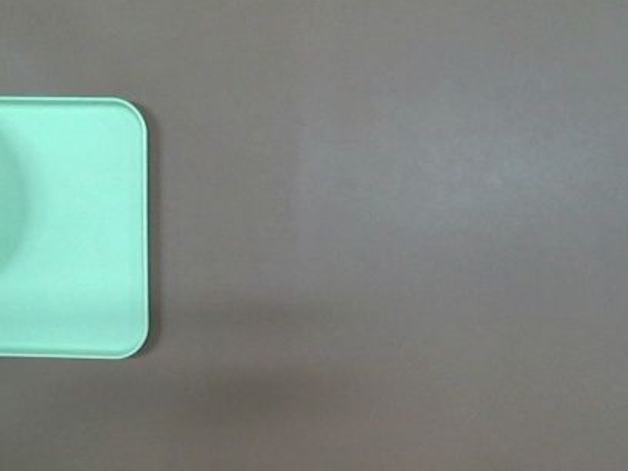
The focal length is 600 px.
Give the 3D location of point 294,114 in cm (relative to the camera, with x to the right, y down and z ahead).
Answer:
(-1.9, -12.1, 61.5)

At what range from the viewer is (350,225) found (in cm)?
61.2

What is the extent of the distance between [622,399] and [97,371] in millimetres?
555

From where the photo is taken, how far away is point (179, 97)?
62.4 centimetres

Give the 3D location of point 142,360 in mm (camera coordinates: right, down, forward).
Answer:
(-182, 134, 634)

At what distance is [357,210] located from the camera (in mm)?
611

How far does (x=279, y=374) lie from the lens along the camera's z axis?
62.2 cm

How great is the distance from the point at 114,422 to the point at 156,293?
14.9 cm

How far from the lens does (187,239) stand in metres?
0.63

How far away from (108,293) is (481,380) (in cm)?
40.0

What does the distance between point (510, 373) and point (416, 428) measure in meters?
0.11

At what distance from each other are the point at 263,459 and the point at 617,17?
579mm

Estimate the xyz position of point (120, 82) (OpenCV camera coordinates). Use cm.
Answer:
(-19.6, -15.5, 62.9)

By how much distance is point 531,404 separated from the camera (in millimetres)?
599

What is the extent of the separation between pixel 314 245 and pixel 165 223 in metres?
0.16

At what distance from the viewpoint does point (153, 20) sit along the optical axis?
0.62m

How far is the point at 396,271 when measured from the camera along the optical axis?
23.99 inches

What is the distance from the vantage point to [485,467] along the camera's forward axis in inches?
23.81
